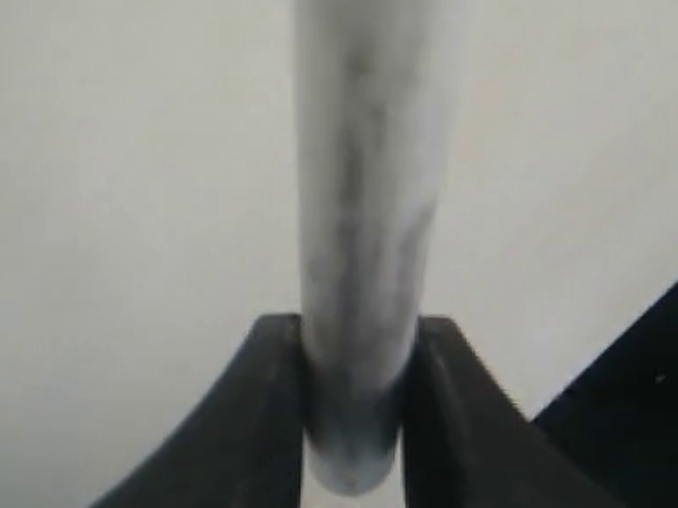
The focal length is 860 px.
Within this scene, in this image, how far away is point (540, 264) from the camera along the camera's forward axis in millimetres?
203

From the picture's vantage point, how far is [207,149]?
16.5cm

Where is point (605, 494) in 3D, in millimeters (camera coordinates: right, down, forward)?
(24, 21, 80)

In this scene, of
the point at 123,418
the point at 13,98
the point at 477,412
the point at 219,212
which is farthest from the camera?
the point at 123,418

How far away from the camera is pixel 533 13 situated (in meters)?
0.159

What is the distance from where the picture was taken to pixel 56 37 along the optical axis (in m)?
0.145

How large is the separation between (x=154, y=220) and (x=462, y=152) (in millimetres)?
64

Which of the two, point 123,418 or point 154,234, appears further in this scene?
point 123,418

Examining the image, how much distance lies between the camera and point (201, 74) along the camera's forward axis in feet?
0.506

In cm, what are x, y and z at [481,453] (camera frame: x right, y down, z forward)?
(1.4, 1.9, 8.4)

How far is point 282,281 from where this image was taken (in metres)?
0.190

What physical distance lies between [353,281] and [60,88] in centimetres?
7.2

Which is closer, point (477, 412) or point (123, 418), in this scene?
point (477, 412)

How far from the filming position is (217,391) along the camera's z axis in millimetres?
96

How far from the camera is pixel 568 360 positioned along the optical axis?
227mm

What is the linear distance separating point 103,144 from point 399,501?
0.141 m

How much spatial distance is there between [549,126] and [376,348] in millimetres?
84

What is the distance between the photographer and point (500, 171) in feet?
0.600

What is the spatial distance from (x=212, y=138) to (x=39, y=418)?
0.267 ft

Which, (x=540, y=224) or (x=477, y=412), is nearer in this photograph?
(x=477, y=412)

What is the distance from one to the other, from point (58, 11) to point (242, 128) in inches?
1.55

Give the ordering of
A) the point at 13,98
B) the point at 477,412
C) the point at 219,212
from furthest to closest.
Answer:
the point at 219,212, the point at 13,98, the point at 477,412

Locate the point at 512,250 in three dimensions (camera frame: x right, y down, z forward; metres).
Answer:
(0.040, -0.001, 0.198)
